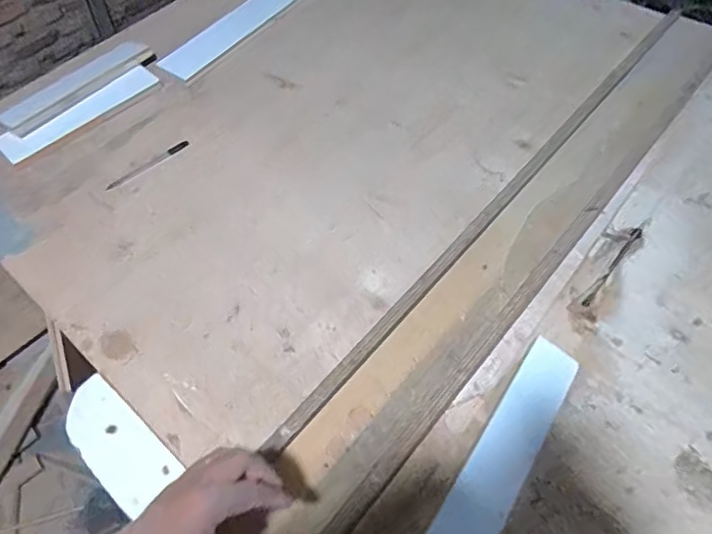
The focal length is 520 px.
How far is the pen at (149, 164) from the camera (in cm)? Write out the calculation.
Edge pixels: (106, 190), (189, 141)
True size parallel to the image plane ~ 16.5 cm
Size in pixels = sqrt((189 - 106)**2 + (190 - 141)**2) = 96 px
Distance from the camera = focal length * true size / size in pixels = 520 * 16.5 / 96 = 89.4 cm
